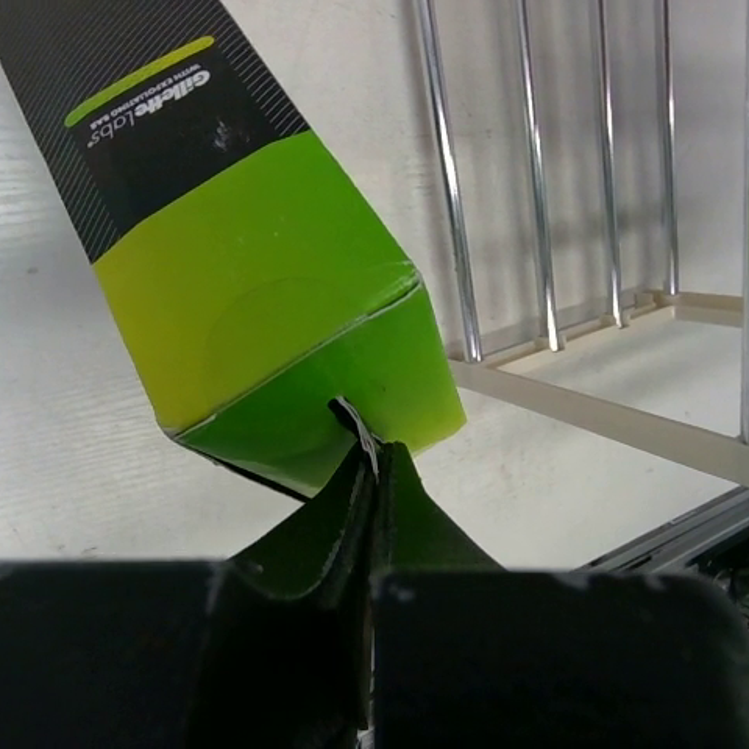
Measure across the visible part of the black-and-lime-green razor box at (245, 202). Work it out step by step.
Physical span ~ 5.3 cm
Opposite edges: (94, 269), (336, 163)
Span in pixels = sqrt((336 - 94)**2 + (269 - 163)**2) = 264 px
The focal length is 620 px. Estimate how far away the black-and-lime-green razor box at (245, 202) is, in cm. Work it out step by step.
Depth = focal length * physical span / span in pixels = 620 * 5.3 / 264 = 12.4 cm
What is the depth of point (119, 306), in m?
0.12
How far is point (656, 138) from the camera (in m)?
0.42
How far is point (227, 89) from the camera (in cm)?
12.9
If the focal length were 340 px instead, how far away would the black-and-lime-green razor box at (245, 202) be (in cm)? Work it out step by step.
Depth = focal length * physical span / span in pixels = 340 * 5.3 / 264 = 6.8 cm
